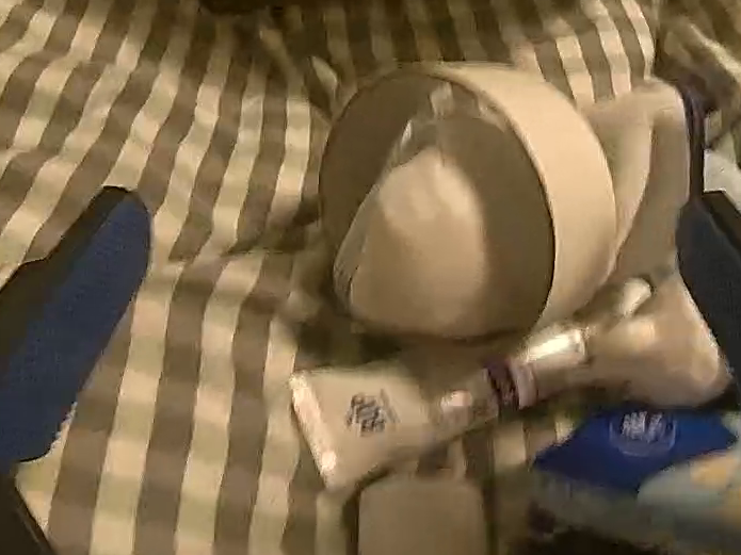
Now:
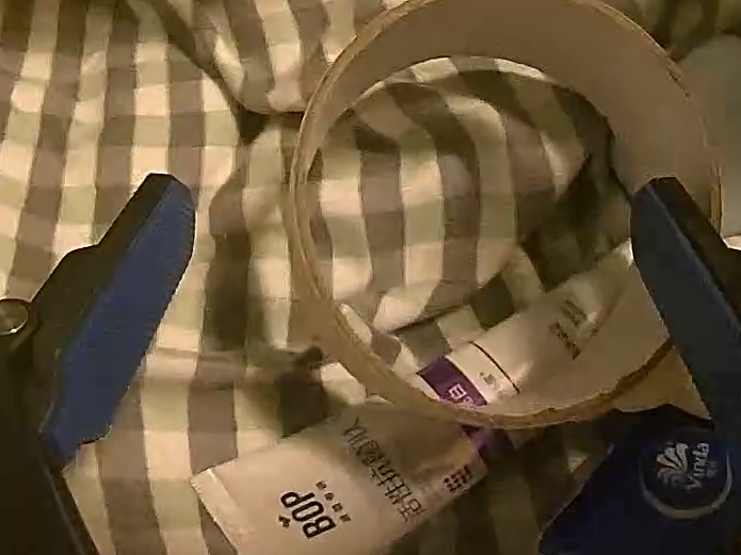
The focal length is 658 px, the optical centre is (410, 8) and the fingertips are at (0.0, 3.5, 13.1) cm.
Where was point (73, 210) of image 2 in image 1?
[228, 198]
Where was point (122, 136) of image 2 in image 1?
[273, 157]
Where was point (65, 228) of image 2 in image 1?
[221, 209]
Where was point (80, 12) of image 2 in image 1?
[245, 66]
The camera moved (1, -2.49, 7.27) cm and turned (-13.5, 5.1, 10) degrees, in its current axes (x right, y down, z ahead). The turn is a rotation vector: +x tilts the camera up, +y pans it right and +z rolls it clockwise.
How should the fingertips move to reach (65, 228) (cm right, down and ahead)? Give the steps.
Same point in image 1: (221, 209)
Lens distortion: too large to triangulate
Estimated depth ≈ 13.4 cm
Right of the camera ≈ -8.2 cm
Down from the camera ≈ 5.2 cm
From the fingertips = (right, down, depth) − fingertips = (-8.2, 5.2, 13.4) − (0.0, 3.5, 13.1) = (-8.2, 1.7, 0.3) cm
If I closed now, would that point be between the fingertips? no
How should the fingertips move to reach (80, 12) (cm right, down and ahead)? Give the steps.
Same point in image 1: (245, 66)
Lens distortion: too large to triangulate
Estimated depth ≈ 18.5 cm
Right of the camera ≈ -10.2 cm
Down from the camera ≈ 0.1 cm
From the fingertips = (right, down, depth) − fingertips = (-10.2, 0.1, 18.5) − (0.0, 3.5, 13.1) = (-10.2, -3.4, 5.4) cm
If I closed now, would that point be between the fingertips? no
